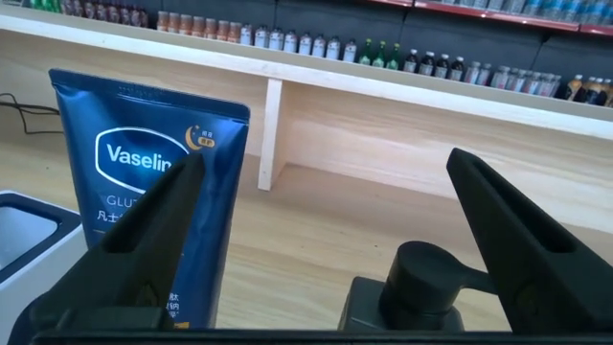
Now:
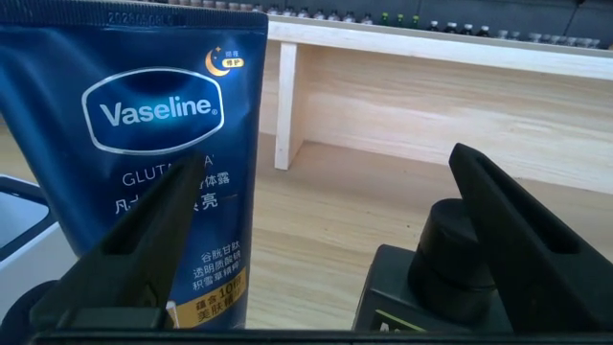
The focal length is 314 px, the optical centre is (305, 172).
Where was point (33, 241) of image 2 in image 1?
[43, 253]
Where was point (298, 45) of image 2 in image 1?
[283, 81]
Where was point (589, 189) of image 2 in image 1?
hidden
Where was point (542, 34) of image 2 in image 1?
[511, 67]
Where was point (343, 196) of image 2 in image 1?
[320, 217]
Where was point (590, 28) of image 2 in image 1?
[553, 64]
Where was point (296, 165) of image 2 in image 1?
[278, 186]
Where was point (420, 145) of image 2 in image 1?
[392, 171]
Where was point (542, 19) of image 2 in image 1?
[511, 54]
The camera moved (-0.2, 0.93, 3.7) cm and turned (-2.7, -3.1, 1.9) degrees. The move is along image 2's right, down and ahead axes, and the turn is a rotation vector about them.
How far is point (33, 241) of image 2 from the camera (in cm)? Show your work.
Match in image 1: (43, 253)
Lens distortion: small
With the camera's turn undone = (43, 253) rotated by (2.7, 3.1, -1.9) degrees = (76, 242)
Parallax in x = 76 - 33 = 43 px
Pixels from centre = 76 - 305 = -229 px
Depth = (focal length * move right - pixels from centre * move ahead) / parallax = (314 * (-0.2) - (-229) * 3.7) / 43 = (-62.8 - (-847.3)) / 43 = 784.5 / 43 = 18.2 cm
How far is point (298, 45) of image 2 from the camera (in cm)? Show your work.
Match in image 1: (283, 81)
Lens distortion: small
With the camera's turn undone = (283, 81) rotated by (2.7, 3.1, -1.9) degrees = (297, 65)
Parallax in y = 65 - 45 = 20 px
Pixels from centre = 65 - 172 = -107 px
Depth = (focal length * move down - pixels from centre * move ahead) / parallax = (314 * 0.93 - (-107) * 3.7) / 20 = (292.02 - (-395.9)) / 20 = 687.92 / 20 = 34.4 cm
